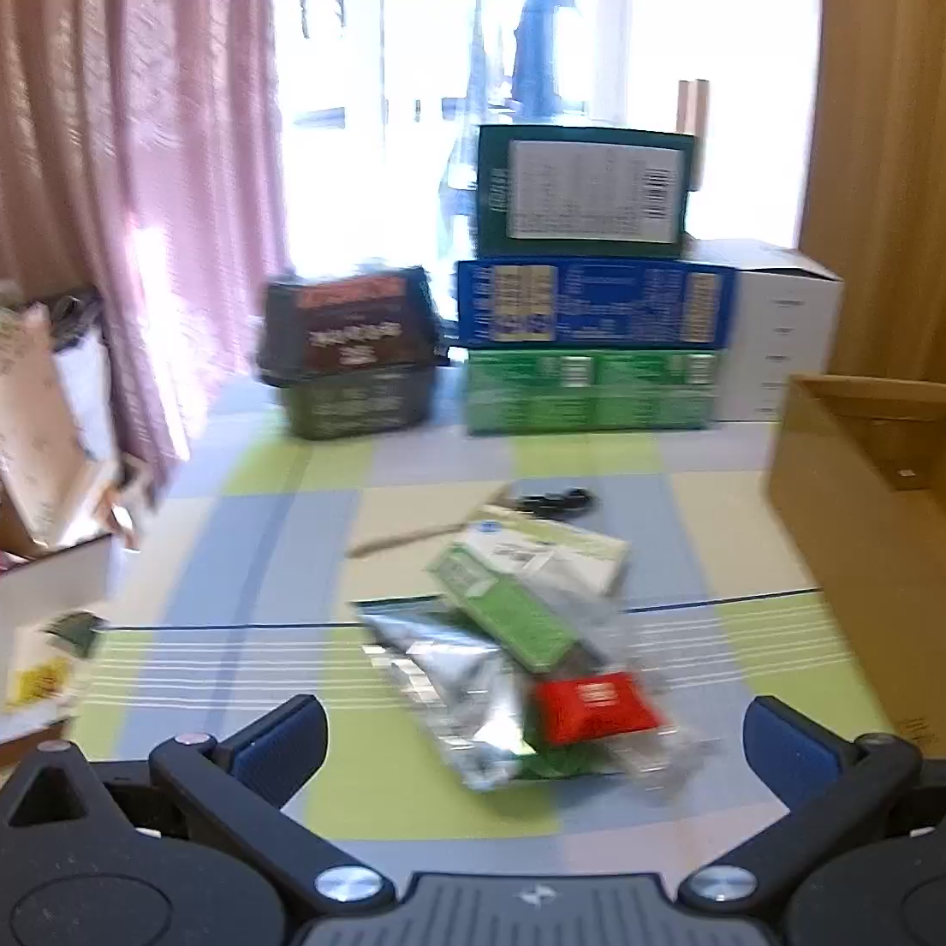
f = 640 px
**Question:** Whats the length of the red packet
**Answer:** Approximately 0.059 metres.

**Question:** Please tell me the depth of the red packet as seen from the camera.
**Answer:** Approximately 0.340 metres.

